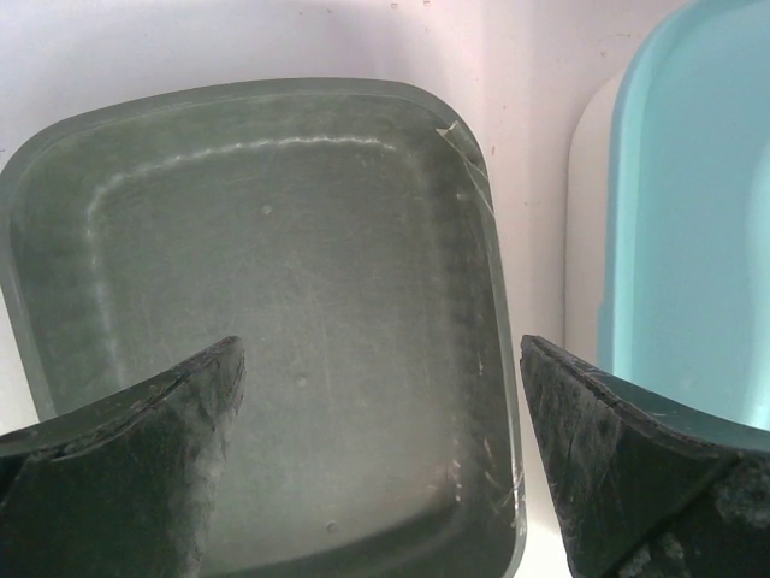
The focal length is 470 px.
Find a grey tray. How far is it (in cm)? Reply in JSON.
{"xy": [308, 219], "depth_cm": 30.7}
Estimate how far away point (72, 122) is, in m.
0.22
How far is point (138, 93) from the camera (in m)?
0.28
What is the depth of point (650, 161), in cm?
25.0
